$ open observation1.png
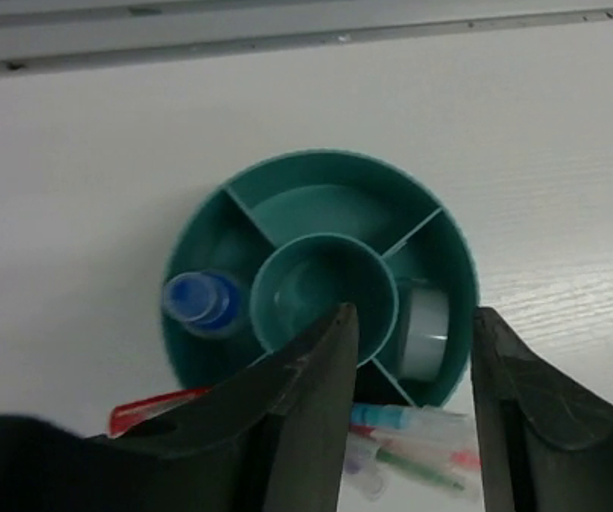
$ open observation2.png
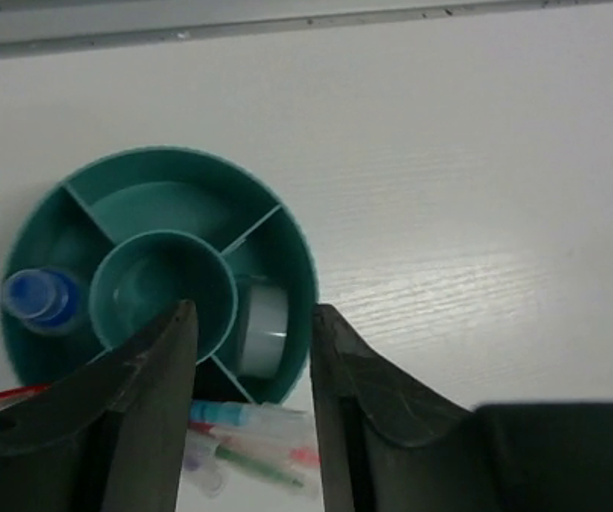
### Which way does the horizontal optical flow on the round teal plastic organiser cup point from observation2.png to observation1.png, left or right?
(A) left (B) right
(B) right

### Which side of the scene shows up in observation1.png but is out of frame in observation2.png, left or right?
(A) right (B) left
(B) left

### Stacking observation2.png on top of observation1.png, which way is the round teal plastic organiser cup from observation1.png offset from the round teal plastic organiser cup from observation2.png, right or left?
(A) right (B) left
(A) right

